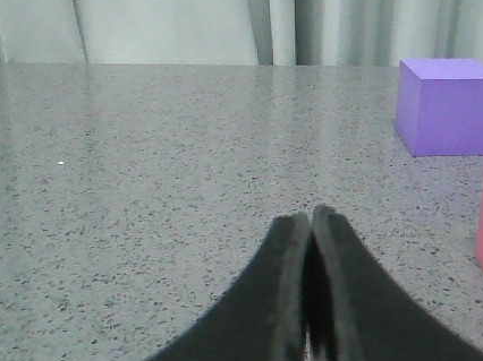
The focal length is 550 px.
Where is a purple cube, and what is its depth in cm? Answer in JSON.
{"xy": [449, 97], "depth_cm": 39.4}
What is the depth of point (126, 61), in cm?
65.1
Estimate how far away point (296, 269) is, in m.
0.092
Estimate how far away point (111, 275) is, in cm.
26.8
